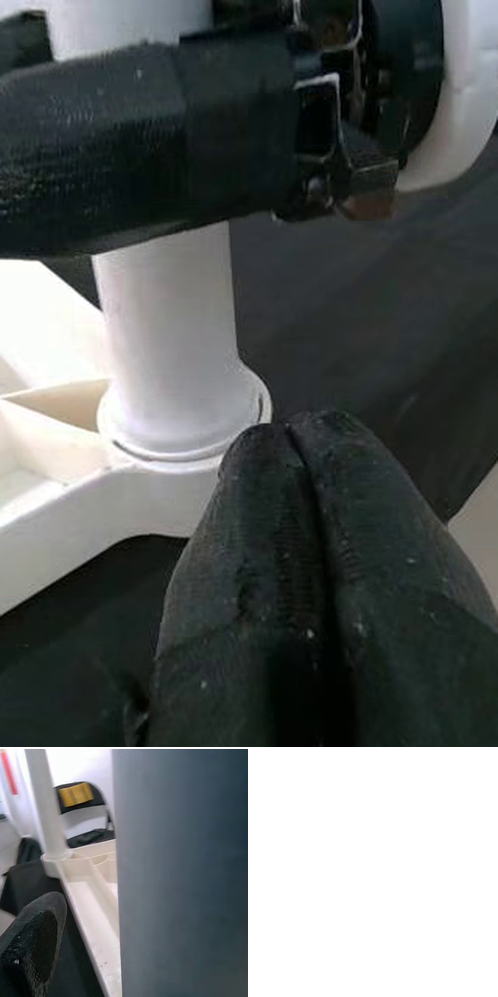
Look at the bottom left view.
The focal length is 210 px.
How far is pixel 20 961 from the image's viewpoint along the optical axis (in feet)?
0.192

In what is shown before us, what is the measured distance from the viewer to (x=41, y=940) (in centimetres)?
6.9

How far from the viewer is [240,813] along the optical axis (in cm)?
6.4

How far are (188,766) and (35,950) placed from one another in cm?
7.5

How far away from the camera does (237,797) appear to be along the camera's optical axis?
0.207 ft

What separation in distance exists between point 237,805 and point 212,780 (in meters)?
0.011

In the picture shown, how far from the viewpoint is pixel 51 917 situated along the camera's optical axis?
78 mm

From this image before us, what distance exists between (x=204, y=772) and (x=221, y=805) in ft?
0.036

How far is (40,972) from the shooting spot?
2.57 inches

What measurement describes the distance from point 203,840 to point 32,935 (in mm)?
62

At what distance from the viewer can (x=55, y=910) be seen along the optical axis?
8.1 cm

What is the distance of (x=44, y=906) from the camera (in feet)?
0.254

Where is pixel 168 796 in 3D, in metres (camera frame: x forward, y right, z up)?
(0.071, 0.015, 0.026)

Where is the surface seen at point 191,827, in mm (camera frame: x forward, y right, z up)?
(69, 22, 15)

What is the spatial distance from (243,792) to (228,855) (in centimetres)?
2.3

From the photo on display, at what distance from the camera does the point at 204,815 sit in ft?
0.220

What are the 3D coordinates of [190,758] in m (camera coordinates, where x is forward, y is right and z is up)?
(0.066, 0.020, 0.036)
